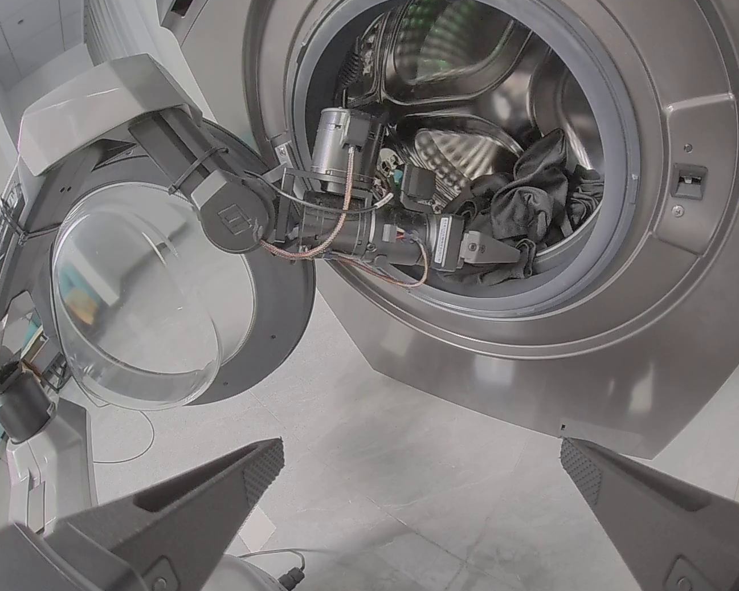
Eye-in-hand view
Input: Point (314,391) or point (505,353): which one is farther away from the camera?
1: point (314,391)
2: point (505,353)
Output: 1
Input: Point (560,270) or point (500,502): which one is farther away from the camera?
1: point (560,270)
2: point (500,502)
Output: 2
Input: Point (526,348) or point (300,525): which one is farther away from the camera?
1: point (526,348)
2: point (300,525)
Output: 2
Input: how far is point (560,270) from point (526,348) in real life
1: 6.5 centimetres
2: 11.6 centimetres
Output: 2
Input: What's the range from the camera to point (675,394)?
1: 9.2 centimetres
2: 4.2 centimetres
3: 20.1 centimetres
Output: 3
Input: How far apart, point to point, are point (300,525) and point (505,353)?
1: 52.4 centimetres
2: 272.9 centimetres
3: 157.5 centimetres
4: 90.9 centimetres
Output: 1
